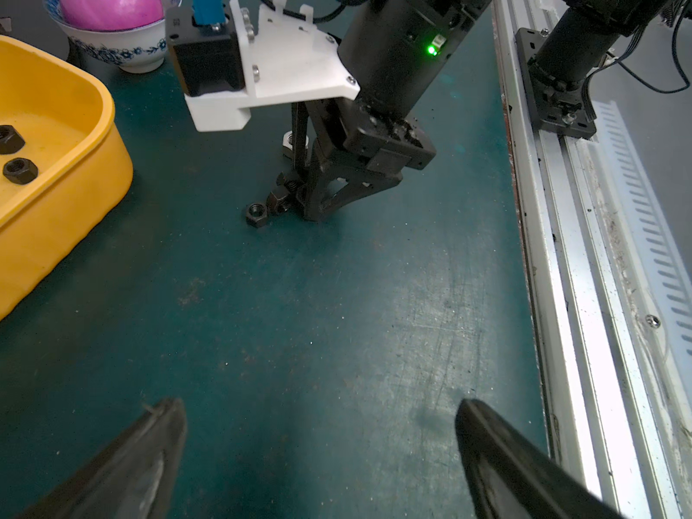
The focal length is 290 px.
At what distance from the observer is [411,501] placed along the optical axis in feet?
0.571

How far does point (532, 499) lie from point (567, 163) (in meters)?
0.359

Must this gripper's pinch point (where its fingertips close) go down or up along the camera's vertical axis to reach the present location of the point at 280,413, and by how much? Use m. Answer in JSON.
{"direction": "down", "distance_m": 0.041}

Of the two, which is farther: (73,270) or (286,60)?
(73,270)

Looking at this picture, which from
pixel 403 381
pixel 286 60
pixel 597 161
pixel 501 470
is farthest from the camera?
pixel 597 161

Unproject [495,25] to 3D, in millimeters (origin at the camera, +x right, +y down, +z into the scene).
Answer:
(221, -328, 447)

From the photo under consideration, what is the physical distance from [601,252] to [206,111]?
0.336 metres

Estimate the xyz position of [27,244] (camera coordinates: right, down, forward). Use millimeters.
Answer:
(-188, -8, 154)

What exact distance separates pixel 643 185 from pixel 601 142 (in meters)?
0.062

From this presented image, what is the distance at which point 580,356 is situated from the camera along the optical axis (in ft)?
0.772

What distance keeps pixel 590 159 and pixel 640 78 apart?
0.211 metres

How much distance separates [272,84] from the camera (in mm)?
133

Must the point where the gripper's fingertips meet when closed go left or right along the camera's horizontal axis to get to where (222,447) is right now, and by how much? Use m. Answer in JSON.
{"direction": "left", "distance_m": 0.064}

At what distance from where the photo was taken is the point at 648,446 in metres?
0.215

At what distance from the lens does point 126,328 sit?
7.15 inches

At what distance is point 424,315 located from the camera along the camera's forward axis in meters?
0.226

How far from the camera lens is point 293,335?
0.657 ft

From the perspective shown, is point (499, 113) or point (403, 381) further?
point (499, 113)

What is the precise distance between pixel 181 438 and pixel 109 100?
0.676 feet

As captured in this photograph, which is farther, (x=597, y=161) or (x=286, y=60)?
(x=597, y=161)

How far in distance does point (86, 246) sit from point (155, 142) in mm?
106

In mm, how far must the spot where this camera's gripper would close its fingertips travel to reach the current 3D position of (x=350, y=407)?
101

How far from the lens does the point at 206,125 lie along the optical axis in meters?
0.137

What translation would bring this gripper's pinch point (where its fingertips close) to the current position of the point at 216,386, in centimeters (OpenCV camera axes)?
(-7.3, 2.7, 8.2)

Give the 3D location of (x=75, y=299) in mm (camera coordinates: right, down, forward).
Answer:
(-184, 26, 183)

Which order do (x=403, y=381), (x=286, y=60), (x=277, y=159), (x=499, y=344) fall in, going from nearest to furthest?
(x=286, y=60)
(x=403, y=381)
(x=499, y=344)
(x=277, y=159)

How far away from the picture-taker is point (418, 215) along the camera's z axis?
10.47 inches
